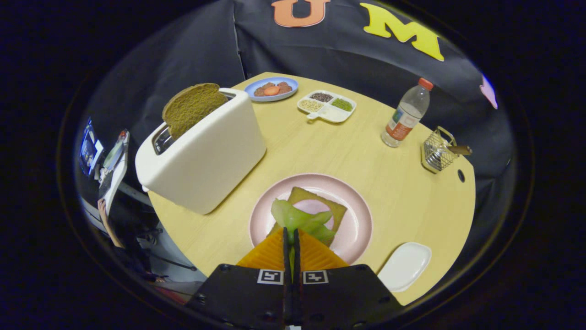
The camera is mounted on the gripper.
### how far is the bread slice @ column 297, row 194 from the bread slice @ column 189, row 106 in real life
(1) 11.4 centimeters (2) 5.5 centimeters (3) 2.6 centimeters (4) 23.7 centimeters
4

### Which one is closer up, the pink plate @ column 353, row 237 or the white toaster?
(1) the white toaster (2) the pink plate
1

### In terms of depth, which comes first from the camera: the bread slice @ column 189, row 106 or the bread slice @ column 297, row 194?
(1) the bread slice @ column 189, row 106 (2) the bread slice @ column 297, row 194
1

